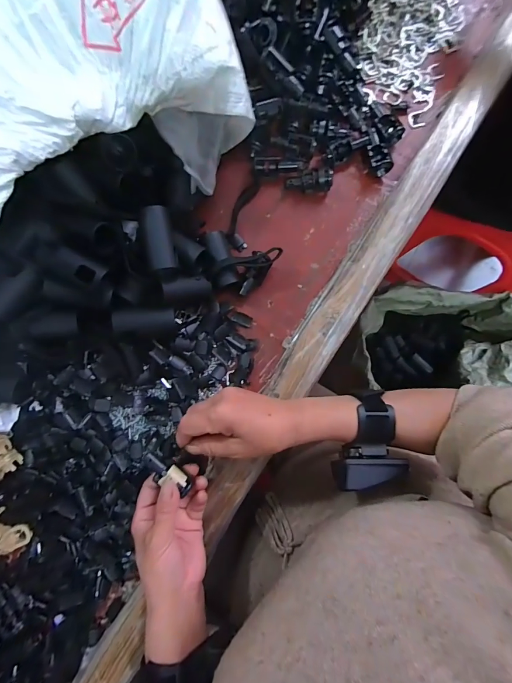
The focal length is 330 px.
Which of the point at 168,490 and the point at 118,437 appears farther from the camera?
the point at 118,437

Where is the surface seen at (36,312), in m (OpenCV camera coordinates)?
(-0.211, -0.028, 0.318)

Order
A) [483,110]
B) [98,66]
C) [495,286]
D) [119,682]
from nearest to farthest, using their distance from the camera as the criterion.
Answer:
[98,66], [119,682], [483,110], [495,286]

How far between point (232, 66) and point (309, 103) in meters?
0.118

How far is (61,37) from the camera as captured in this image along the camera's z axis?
252mm

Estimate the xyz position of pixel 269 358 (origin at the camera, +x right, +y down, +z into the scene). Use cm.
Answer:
(1.6, 2.0, 38.8)

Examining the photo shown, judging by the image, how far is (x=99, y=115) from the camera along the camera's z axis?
0.267 m

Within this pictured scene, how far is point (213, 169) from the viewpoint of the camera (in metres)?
0.359

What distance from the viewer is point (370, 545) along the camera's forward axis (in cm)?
22.3

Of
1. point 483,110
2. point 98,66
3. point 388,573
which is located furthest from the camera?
point 483,110

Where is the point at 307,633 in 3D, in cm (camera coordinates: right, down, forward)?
(3.2, 18.3, 20.7)

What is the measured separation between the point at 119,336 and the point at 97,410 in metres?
0.089

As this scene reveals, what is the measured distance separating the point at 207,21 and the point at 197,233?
6.84 inches

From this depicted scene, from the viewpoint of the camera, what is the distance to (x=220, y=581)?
0.438m

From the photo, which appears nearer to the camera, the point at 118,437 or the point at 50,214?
the point at 50,214

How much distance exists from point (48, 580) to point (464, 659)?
1.269 feet

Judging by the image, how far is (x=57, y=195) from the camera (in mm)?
309

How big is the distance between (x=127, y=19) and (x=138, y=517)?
0.427 meters

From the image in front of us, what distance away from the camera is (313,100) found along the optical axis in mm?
367

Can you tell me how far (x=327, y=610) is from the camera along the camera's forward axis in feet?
0.683

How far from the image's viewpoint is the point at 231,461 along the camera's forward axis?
0.368 metres

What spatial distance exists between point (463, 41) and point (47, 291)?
57.4 cm

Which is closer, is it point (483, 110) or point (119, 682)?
point (119, 682)
